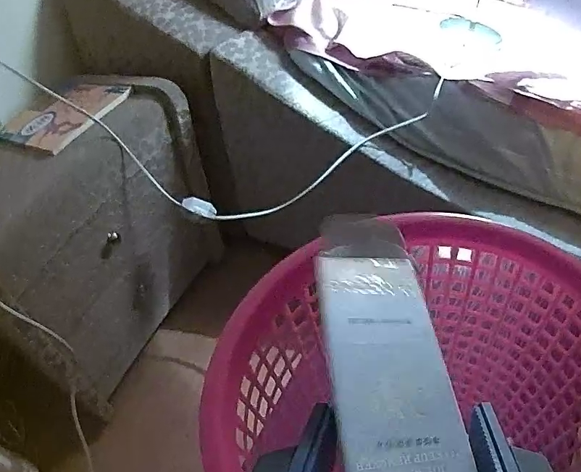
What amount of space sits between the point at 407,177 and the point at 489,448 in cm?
60.8

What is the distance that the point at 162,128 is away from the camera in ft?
2.355

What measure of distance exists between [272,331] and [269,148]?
58.1cm

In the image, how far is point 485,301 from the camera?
0.237 metres

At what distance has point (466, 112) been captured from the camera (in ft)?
2.017

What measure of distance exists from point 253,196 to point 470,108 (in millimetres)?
430

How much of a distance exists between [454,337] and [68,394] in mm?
659

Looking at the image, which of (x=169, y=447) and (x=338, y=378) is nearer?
(x=338, y=378)

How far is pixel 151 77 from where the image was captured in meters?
0.732

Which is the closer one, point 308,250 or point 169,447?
point 308,250

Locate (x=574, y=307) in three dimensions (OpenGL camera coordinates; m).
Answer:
(0.145, -0.034, -0.194)

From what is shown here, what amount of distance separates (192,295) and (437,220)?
2.536ft

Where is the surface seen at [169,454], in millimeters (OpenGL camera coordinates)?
(-230, -363, -699)

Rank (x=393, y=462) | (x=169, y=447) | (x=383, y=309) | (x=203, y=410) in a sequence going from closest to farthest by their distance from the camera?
(x=393, y=462), (x=383, y=309), (x=203, y=410), (x=169, y=447)

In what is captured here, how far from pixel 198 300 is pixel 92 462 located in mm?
398

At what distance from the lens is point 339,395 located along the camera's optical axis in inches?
3.94

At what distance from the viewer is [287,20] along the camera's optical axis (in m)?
0.711

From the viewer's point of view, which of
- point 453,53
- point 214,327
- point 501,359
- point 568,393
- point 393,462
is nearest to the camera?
point 393,462

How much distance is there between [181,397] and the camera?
77.3cm

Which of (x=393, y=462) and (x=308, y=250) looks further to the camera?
(x=308, y=250)

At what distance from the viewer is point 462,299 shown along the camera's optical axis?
24.4cm

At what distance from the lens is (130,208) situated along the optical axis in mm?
707

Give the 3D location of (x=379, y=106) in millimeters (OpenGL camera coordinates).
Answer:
(131, 205, -675)
